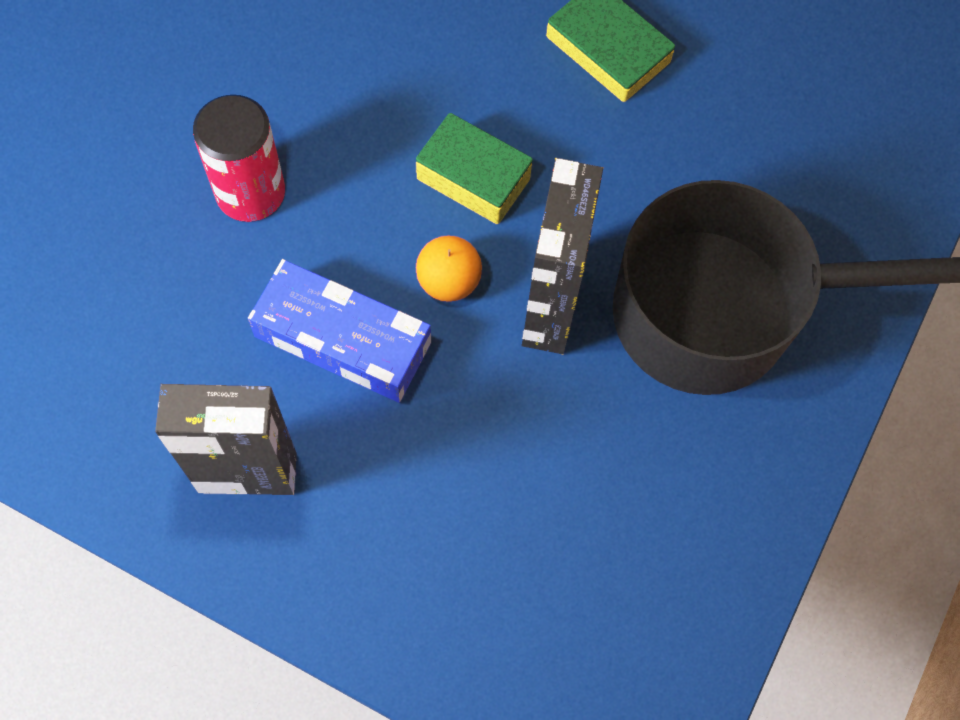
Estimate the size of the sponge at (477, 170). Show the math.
Real size ≈ 9.8 cm
Edges: (428, 142), (519, 194)
Size in pixels = √((519 - 428)² + (194 - 142)²) = 105 px
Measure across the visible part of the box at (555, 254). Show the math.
Real size ≈ 3.9 cm
Edges: (536, 251), (585, 261)
Size in pixels = √((585 - 536)² + (261 - 251)²) = 50 px
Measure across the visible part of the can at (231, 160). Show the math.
Real size ≈ 6.3 cm
Edges: (204, 167), (275, 149)
Size in pixels = √((275 - 204)² + (167 - 149)²) = 73 px
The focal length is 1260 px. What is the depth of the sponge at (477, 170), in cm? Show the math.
Depth = focal length · real size / size in pixels = 1260 · 9.8 / 105 = 117.6 cm
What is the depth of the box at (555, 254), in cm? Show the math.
Depth = focal length · real size / size in pixels = 1260 · 3.9 / 50 = 98.3 cm
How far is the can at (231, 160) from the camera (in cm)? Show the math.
Depth = focal length · real size / size in pixels = 1260 · 6.3 / 73 = 108.7 cm
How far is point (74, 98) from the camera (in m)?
1.235
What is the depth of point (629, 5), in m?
1.291
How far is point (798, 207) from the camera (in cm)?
121.3
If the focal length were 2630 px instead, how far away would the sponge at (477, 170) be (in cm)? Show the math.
Depth = focal length · real size / size in pixels = 2630 · 9.8 / 105 = 245.5 cm
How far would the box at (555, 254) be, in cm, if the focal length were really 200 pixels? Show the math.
Depth = focal length · real size / size in pixels = 200 · 3.9 / 50 = 15.6 cm
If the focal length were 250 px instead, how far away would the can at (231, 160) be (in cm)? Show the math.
Depth = focal length · real size / size in pixels = 250 · 6.3 / 73 = 21.6 cm
